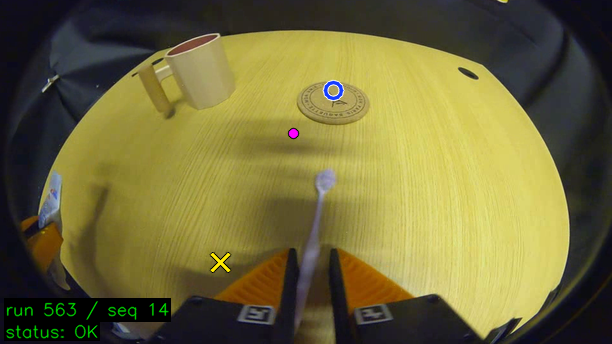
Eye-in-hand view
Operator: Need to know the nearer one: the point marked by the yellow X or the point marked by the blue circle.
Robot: Going with the point marked by the yellow X.
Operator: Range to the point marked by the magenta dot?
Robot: Roughly 8.6 inches.
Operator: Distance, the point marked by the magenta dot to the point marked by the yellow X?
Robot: My estimate is 6.3 inches.
